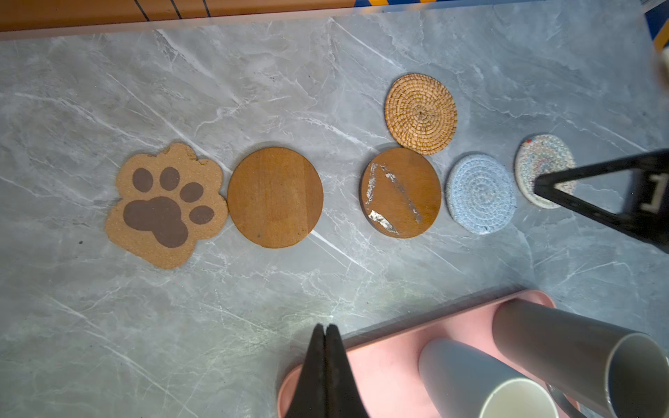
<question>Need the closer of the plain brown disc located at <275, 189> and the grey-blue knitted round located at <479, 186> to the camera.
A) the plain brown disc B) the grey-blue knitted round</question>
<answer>A</answer>
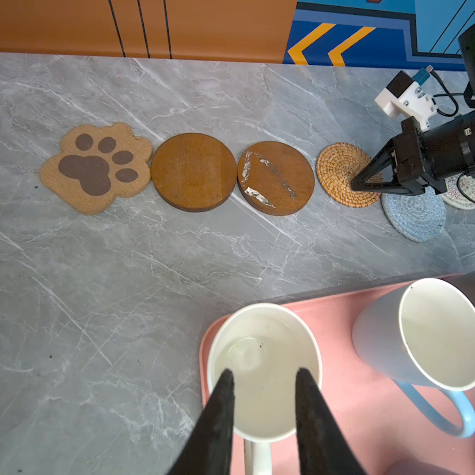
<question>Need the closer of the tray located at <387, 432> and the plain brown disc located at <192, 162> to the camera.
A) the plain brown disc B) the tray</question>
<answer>B</answer>
